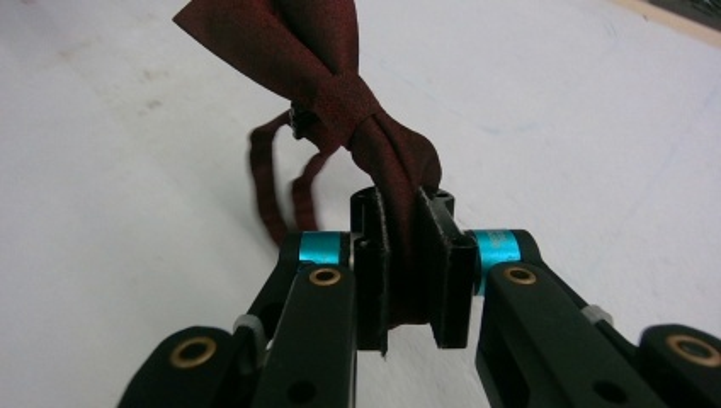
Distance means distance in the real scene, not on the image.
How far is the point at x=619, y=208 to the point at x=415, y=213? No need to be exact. ~17cm
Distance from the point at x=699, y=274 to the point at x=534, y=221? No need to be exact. ~8cm
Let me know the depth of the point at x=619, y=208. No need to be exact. ~20cm
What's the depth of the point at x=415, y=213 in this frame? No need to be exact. ~10cm
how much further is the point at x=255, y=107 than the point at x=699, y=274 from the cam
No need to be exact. ~6cm
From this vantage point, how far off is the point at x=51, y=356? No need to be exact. ~16cm
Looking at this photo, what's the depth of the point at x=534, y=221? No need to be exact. ~20cm
